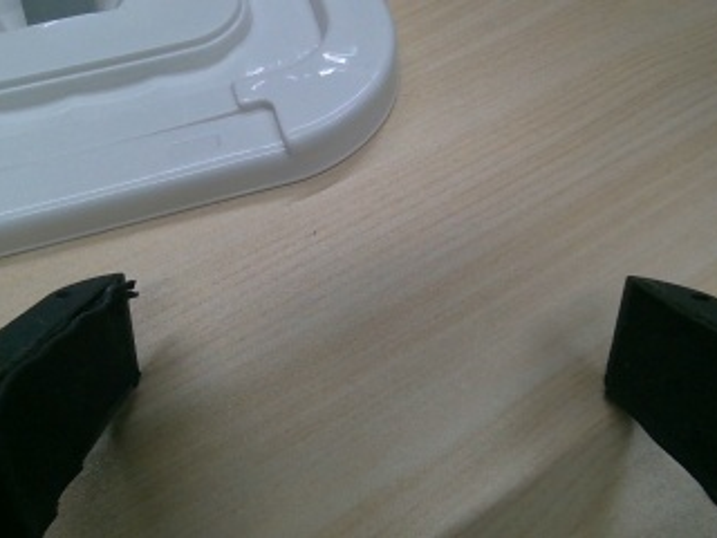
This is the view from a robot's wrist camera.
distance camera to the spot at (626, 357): 8.3 centimeters
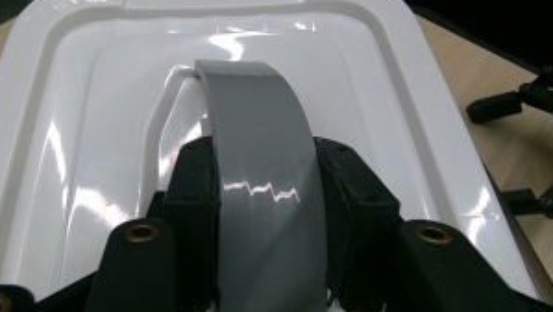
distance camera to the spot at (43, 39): 14.9 centimeters
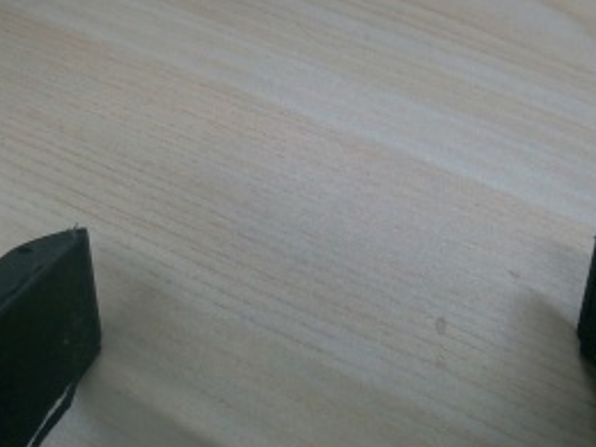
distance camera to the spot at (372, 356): 9.6 centimeters
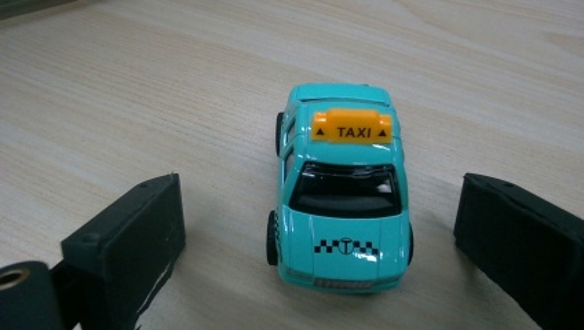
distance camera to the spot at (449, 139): 11.7 centimeters
